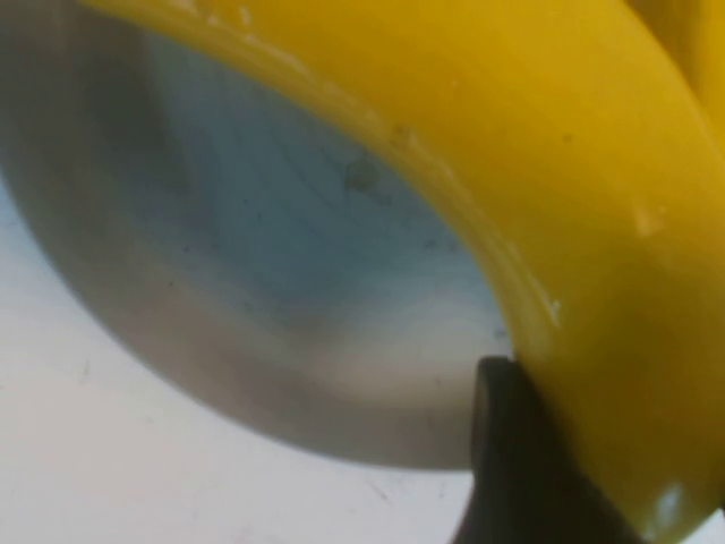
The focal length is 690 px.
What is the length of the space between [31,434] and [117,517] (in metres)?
0.033

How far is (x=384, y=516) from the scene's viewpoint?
7.80 inches

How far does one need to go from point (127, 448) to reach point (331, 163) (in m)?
0.095

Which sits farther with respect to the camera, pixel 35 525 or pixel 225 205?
pixel 35 525

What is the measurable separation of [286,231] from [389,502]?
0.086 meters

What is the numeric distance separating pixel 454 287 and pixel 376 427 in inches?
1.70

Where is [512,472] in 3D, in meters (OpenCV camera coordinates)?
(0.018, 0.021, 0.080)

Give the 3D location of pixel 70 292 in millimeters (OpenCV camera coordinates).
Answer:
(-71, 2, 170)

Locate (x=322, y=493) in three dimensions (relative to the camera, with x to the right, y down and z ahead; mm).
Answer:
(-11, 58, 194)

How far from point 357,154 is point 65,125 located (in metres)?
0.063

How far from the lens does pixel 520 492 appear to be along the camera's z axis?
75 millimetres

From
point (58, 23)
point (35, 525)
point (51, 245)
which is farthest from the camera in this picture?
point (35, 525)

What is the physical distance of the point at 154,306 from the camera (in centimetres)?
16.7

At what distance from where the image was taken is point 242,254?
0.163m

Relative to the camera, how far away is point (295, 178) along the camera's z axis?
15.7 centimetres

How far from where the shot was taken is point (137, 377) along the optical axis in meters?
0.179

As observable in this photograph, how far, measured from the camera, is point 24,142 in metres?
0.150

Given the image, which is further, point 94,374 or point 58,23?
point 94,374

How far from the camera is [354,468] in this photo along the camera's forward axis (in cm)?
19.3

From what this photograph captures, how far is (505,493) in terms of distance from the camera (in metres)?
0.075

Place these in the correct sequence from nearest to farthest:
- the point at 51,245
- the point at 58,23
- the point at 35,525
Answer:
the point at 58,23 < the point at 51,245 < the point at 35,525

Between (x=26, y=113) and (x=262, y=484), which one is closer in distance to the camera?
(x=26, y=113)

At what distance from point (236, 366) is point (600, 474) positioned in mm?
97
